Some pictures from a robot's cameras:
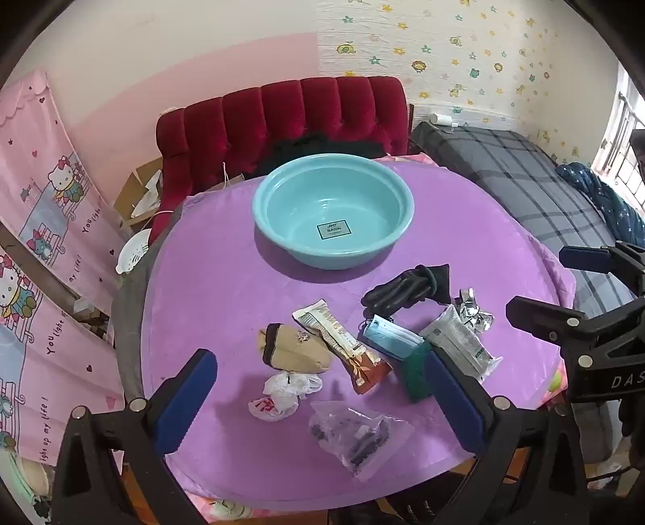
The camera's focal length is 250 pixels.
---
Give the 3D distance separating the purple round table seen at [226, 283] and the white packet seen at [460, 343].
Roughly 39.1 centimetres
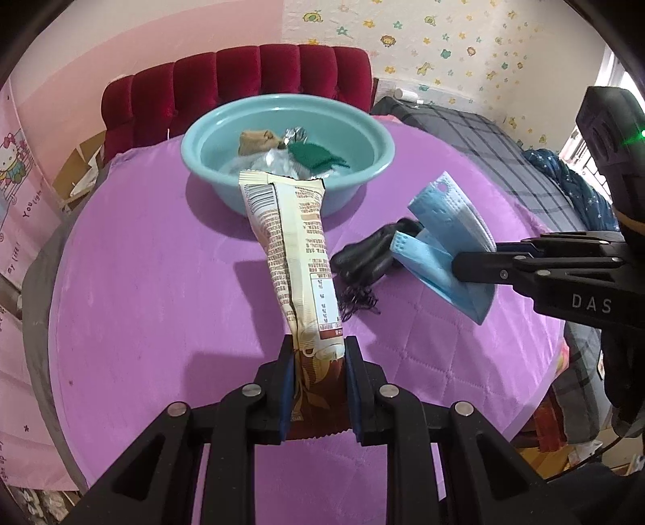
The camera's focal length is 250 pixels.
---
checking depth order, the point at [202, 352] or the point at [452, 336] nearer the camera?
The point at [202, 352]
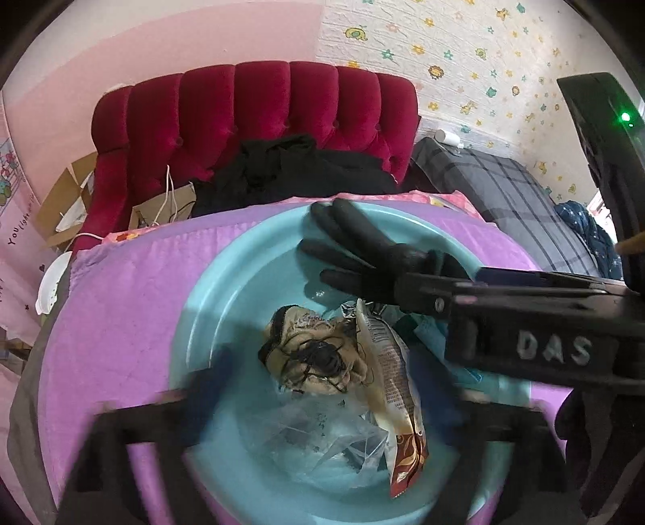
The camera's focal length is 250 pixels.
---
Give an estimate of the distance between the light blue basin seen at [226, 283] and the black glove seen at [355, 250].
Roughly 9.5 centimetres
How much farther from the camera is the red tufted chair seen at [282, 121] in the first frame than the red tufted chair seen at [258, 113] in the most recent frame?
29.3 centimetres
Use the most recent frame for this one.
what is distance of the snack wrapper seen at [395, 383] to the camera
Roughly 15.9 centimetres
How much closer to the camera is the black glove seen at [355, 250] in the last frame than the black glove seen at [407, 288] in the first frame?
17.0 centimetres
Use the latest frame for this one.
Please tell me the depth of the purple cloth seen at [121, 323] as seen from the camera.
Roughly 19.9 centimetres
